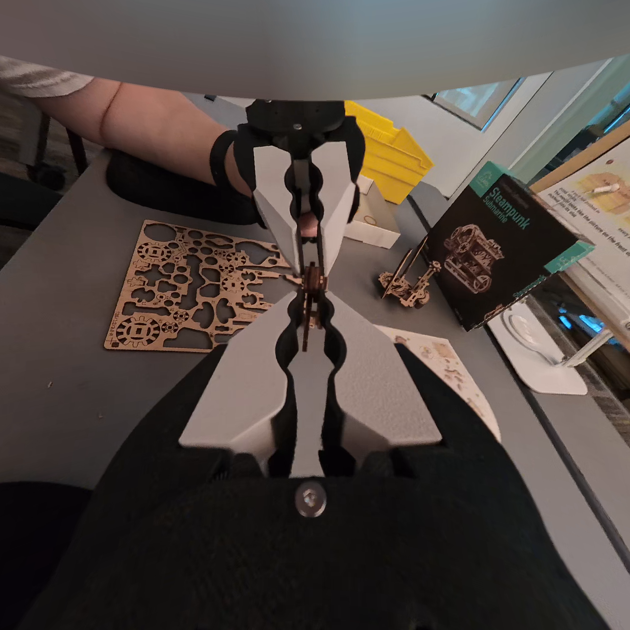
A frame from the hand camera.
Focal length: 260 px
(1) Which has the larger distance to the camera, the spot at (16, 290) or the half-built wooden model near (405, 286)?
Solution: the half-built wooden model near (405, 286)
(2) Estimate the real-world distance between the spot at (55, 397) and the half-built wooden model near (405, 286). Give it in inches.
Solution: ~15.1 inches
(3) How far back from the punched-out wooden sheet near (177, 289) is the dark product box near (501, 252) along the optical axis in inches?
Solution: ~4.3 inches
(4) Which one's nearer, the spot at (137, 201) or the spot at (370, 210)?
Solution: the spot at (137, 201)
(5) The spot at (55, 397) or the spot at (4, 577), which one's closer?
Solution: the spot at (4, 577)
